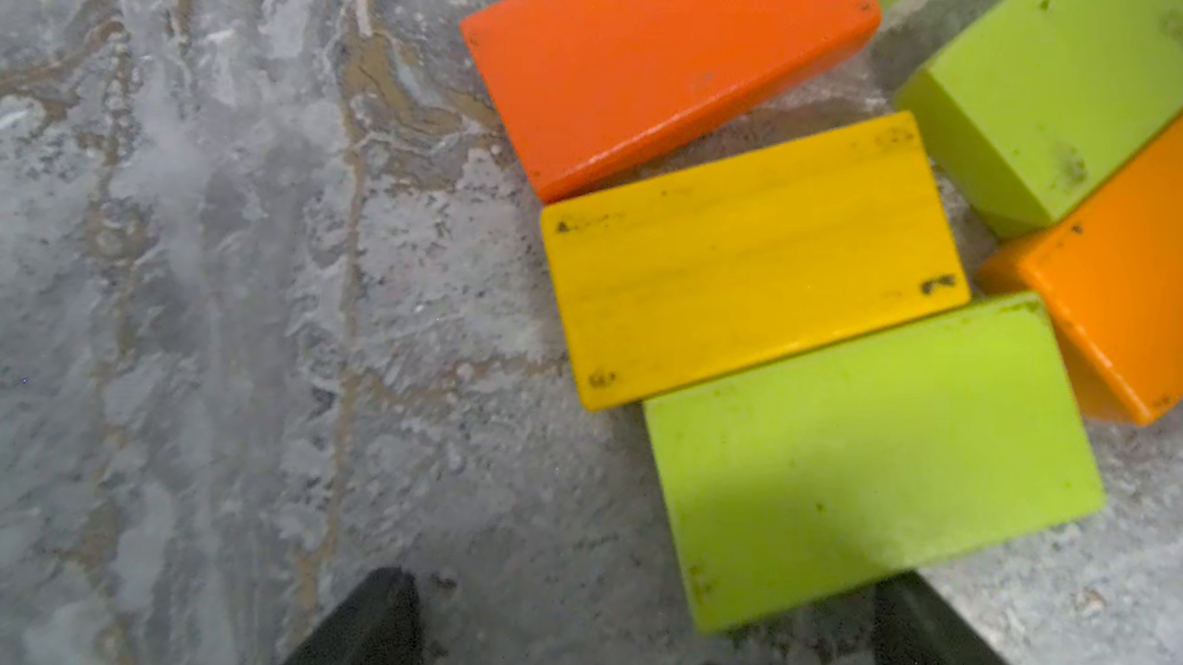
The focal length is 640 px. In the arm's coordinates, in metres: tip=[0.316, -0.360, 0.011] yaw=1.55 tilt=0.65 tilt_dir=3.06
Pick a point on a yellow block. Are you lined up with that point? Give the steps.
Yellow block: pixel (747, 260)
Spot straight below the gripper: (648, 605)
Gap right in the image ~ 0.014 m
Gap up in the image ~ 0.046 m
Image right, in the arm's axes = (cos(yaw), sin(yaw)) = (cos(1.55), sin(1.55)) = (0.021, 1.000)
Image up, in the arm's axes = (-sin(yaw), cos(yaw)) = (-1.000, 0.021)
Move = gap right * image right + gap up * image up = 0.014 * (0.021, 1.000) + 0.046 * (-1.000, 0.021) = (-0.046, 0.015) m
New position = tip + move = (0.316, -0.360) + (-0.046, 0.015) = (0.270, -0.345) m
Distance to move = sqrt((-0.046)**2 + 0.015**2) = 0.048 m
Lined up (within 0.02 m)? 0.048 >= 0.02, so no
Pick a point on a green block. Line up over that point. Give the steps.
Green block: pixel (866, 457)
Spot straight below the gripper: (648, 605)
Gap right in the image ~ 0.029 m
Gap up in the image ~ 0.022 m
Image right, in the arm's axes = (cos(yaw), sin(yaw)) = (cos(1.55), sin(1.55)) = (0.021, 1.000)
Image up, in the arm's axes = (-sin(yaw), cos(yaw)) = (-1.000, 0.021)
Move = gap right * image right + gap up * image up = 0.029 * (0.021, 1.000) + 0.022 * (-1.000, 0.021) = (-0.021, 0.029) m
New position = tip + move = (0.316, -0.360) + (-0.021, 0.029) = (0.295, -0.331) m
Distance to move = sqrt((-0.021)**2 + 0.029**2) = 0.036 m
Lined up before the move (within 0.02 m)? 0.036 >= 0.02, so no
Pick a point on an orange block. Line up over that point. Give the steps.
Orange block: pixel (657, 38)
Spot straight below the gripper: (648, 605)
Gap right in the image ~ 0.001 m
Gap up in the image ~ 0.078 m
Image right, in the arm's axes = (cos(yaw), sin(yaw)) = (cos(1.55), sin(1.55)) = (0.021, 1.000)
Image up, in the arm's axes = (-sin(yaw), cos(yaw)) = (-1.000, 0.021)
Move = gap right * image right + gap up * image up = 0.001 * (0.021, 1.000) + 0.078 * (-1.000, 0.021) = (-0.078, 0.003) m
New position = tip + move = (0.316, -0.360) + (-0.078, 0.003) = (0.238, -0.357) m
Distance to move = sqrt((-0.078)**2 + 0.003**2) = 0.078 m
Lined up before the move (within 0.02 m)? 0.078 >= 0.02, so no
